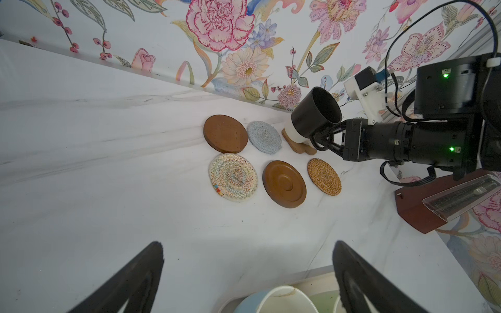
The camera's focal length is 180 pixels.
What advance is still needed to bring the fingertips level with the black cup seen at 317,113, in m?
0.274 metres
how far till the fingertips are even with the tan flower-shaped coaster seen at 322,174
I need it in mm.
335 millimetres
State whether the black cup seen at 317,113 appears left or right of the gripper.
Right
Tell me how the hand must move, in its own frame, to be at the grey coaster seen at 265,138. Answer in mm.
Right 45 millimetres / down 91 millimetres / forward 368 millimetres
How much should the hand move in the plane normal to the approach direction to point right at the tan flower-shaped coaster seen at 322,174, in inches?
Right 7.9 inches / down 6.9 inches
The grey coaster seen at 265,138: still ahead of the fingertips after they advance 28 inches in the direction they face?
No
